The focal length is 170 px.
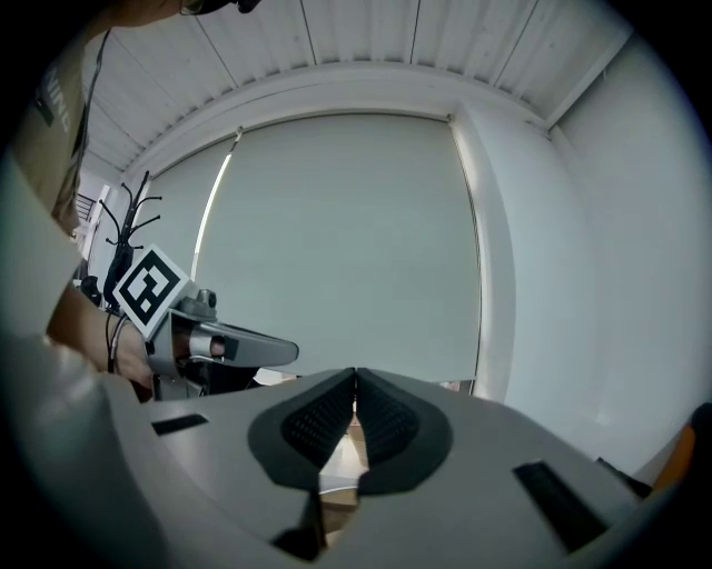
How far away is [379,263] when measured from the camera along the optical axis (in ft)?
2.512

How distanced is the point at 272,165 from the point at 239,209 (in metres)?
0.359

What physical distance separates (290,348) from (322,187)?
911 millimetres

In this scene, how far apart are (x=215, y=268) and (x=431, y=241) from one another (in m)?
1.208

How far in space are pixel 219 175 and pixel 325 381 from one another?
1583mm

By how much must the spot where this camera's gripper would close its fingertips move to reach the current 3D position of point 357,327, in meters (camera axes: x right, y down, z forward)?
(0.005, 0.141, 0.625)

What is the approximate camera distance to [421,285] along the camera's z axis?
0.747 m

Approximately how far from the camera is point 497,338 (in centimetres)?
60.8

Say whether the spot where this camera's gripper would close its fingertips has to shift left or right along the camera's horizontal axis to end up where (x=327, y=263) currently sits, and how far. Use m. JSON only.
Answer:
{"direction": "left", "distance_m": 0.136}

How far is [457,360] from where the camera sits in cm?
69.6

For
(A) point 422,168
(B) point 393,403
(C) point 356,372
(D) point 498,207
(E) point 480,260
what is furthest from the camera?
(A) point 422,168

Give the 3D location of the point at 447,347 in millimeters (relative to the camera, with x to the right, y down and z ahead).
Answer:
(419, 298, 706)

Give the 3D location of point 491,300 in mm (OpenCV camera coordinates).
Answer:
(637, 81, 681)

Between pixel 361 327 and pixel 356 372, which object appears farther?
pixel 361 327

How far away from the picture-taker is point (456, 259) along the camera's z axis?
0.758 metres

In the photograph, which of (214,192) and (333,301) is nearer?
(333,301)

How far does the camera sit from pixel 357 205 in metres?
0.810

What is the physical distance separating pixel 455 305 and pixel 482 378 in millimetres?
406

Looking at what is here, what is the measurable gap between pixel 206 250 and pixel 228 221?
23.7 cm

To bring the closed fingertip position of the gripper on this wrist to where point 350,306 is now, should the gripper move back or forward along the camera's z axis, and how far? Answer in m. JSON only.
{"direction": "forward", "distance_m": 0.639}

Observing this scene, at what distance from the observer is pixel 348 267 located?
0.769 m

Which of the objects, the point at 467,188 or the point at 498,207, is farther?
the point at 467,188

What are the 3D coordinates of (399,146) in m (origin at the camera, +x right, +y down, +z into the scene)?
(0.260, -0.859, 0.859)

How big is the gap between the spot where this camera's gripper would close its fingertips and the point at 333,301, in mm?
655

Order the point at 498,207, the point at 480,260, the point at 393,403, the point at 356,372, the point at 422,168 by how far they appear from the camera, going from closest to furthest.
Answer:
the point at 393,403 < the point at 356,372 < the point at 498,207 < the point at 480,260 < the point at 422,168

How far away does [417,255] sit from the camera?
0.765 metres

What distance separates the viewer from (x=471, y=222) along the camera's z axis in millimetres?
782
